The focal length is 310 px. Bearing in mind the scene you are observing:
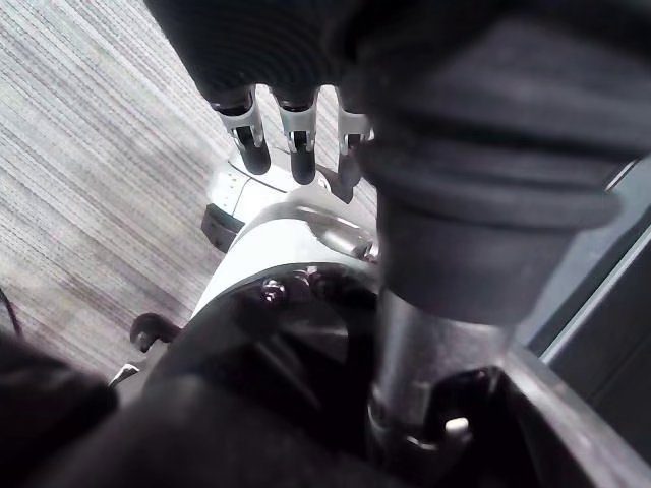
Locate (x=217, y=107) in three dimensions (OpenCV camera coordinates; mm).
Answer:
(-50, -62, 131)

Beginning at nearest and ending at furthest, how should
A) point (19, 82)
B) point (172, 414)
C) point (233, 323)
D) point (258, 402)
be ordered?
point (172, 414), point (258, 402), point (233, 323), point (19, 82)

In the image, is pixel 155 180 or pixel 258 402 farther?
pixel 155 180

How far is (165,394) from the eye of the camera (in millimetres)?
66

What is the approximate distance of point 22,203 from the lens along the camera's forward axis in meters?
0.518

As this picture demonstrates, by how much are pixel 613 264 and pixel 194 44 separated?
82.6 cm

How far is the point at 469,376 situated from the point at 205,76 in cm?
11.5

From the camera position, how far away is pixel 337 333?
0.353 ft

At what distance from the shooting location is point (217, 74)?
94 millimetres

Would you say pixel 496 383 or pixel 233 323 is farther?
pixel 233 323

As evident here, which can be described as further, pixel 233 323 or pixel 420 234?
pixel 233 323

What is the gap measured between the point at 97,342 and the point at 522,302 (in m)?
0.731

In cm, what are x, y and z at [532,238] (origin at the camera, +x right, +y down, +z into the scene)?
(4.0, -0.3, 6.2)

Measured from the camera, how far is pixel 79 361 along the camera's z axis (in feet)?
1.915

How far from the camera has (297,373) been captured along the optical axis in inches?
3.90

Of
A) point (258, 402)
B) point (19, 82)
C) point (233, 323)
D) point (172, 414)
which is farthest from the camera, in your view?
point (19, 82)

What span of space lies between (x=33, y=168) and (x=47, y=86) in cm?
13.5

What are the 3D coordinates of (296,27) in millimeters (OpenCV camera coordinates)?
(-8, -50, 68)

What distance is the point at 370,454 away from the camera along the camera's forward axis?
0.287 feet

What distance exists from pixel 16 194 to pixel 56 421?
678 millimetres

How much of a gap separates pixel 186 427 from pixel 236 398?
0.044 ft

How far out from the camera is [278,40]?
0.073 m

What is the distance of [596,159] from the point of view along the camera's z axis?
0.054 meters
